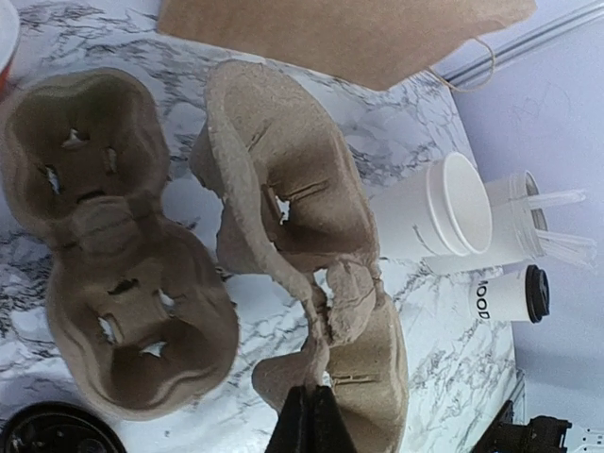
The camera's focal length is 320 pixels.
**Question:** Say which is nearer to the lens: the pulp cup carrier at <302, 236> or the spot at pixel <417, 295>.
**Answer:** The pulp cup carrier at <302, 236>.

**Question:** How far from the camera would you say the spot at pixel <70, 31> is? A rough figure will do.
**Answer:** Roughly 18 centimetres.

**Question:** Which lies at the greater depth: the spot at pixel <122, 98> or the spot at pixel <531, 421>?
**Answer:** The spot at pixel <531, 421>.

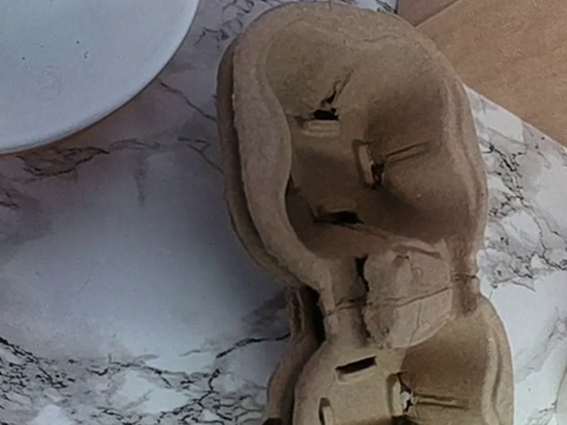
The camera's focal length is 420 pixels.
**Question:** Say which is nearer to the lens: the brown pulp cup carrier at <364, 258> or the spot at pixel <326, 167>.
**Answer:** The brown pulp cup carrier at <364, 258>.

**Question:** How far from the camera would you say the spot at pixel <152, 399> is? A rough figure will do.
**Answer:** Roughly 15 centimetres.

**Question:** Which lies at the greater depth: the spot at pixel <64, 202> or the spot at pixel <211, 80>?
**Answer:** The spot at pixel <211, 80>.

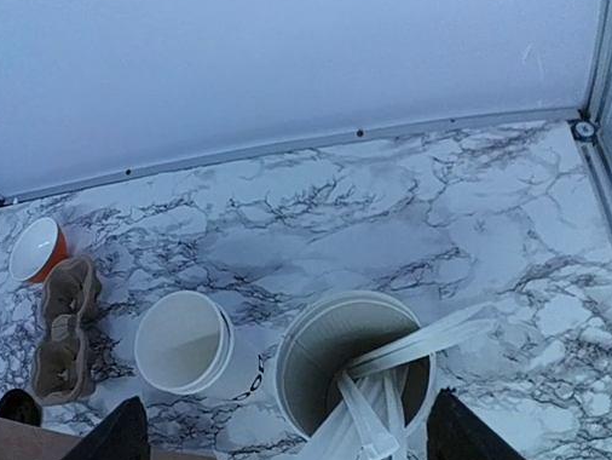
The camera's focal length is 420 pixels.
**Question:** Say which is nearer to the lens: the lidless white paper cup at <183, 341> or the spot at pixel <4, 275>.
**Answer:** The lidless white paper cup at <183, 341>.

**Question:** How far from the camera would you say the frosted white tumbler at <312, 348> is? A rough figure will do.
**Answer:** Roughly 31 centimetres.

**Question:** Which lies at the greater depth: the orange cup at <32, 248> or the spot at pixel <585, 179>?
**Answer:** The orange cup at <32, 248>.

